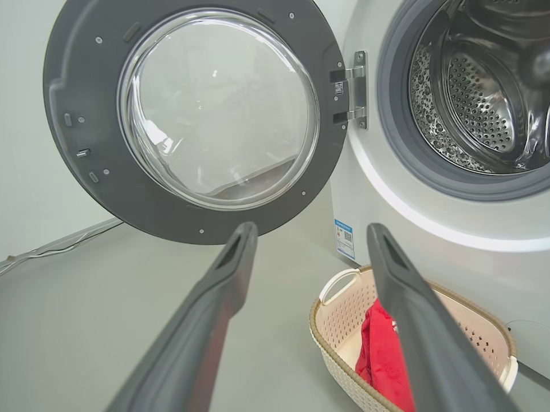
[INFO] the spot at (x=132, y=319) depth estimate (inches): 29.7
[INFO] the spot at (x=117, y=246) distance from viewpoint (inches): 43.0
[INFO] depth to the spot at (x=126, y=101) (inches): 15.8
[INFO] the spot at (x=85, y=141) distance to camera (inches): 16.1
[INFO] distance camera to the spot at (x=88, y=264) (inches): 39.9
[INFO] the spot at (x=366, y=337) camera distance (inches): 18.7
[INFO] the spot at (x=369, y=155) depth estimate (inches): 22.8
